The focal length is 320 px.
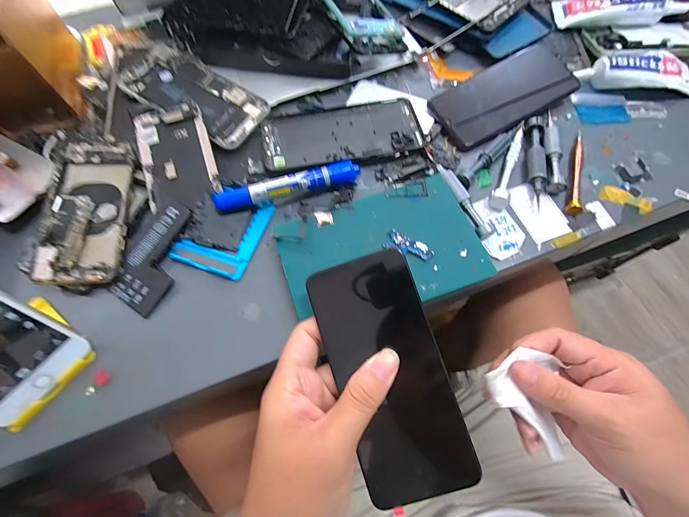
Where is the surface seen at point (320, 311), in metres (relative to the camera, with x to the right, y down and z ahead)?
(-0.017, 0.038, 0.226)

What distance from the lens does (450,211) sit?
284 mm

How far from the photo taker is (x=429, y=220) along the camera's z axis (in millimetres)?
281

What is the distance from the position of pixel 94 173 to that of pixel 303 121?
0.208 metres

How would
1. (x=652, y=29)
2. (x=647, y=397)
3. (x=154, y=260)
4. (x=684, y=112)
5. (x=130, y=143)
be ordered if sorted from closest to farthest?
(x=647, y=397)
(x=154, y=260)
(x=130, y=143)
(x=684, y=112)
(x=652, y=29)

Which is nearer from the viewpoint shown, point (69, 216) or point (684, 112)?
point (69, 216)

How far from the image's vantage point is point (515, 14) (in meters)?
0.374

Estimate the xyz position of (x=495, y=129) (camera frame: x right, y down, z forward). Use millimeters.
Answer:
(157, -134, 328)

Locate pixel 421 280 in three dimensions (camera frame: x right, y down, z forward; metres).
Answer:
(0.063, 0.018, 0.258)

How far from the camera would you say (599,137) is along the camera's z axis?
32.9 centimetres

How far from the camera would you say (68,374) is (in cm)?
24.1

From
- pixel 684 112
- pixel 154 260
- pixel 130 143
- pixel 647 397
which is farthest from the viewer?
pixel 684 112

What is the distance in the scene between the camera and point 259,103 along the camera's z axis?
13.43 inches

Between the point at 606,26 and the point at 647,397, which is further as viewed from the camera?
the point at 606,26

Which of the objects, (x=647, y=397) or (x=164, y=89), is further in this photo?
(x=164, y=89)

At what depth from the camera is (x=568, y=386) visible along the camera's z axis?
0.724ft

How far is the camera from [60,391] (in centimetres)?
24.0

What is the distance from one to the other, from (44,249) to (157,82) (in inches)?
7.89

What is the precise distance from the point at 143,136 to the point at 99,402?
0.241 m

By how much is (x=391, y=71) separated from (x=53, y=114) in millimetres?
388

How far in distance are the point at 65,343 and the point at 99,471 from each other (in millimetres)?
800

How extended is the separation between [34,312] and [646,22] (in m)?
0.677

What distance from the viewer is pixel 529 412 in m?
0.231
